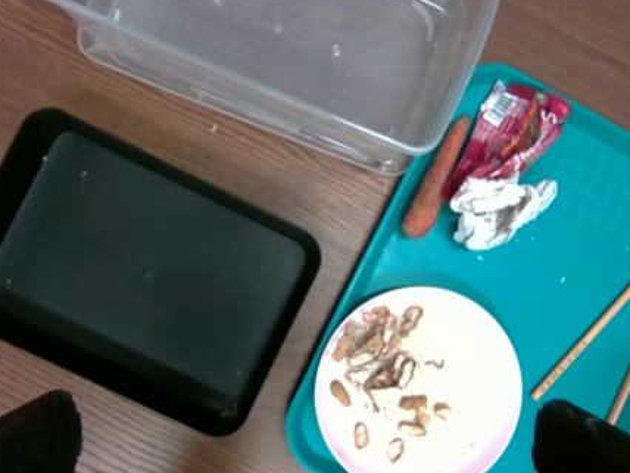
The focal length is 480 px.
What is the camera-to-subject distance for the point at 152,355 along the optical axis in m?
0.417

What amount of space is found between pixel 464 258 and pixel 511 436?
0.165m

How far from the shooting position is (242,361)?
425 mm

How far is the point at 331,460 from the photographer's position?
0.429 m

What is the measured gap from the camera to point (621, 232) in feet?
1.524

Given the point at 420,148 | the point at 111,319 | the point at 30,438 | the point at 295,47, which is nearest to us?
the point at 30,438

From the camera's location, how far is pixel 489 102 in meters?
0.452

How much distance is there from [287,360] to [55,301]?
0.211 m

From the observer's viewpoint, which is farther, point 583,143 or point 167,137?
point 583,143

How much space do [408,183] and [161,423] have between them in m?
0.308

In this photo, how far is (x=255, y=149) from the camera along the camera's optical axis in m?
0.438

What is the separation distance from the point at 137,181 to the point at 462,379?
0.342 m

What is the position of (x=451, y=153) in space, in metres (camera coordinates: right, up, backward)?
(0.123, 0.074, -0.435)

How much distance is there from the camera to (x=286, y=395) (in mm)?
429

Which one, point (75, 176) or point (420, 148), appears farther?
point (75, 176)

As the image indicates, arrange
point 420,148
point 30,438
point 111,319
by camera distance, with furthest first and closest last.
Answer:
point 111,319
point 420,148
point 30,438

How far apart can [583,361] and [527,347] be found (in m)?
0.058

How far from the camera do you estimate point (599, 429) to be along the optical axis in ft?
0.254

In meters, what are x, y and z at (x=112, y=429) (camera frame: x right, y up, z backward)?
(-0.178, -0.170, -0.412)

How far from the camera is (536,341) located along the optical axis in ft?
1.479

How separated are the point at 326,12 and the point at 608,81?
285mm

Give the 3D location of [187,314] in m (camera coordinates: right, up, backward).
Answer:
(-0.113, -0.069, -0.422)

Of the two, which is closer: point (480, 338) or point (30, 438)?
point (30, 438)
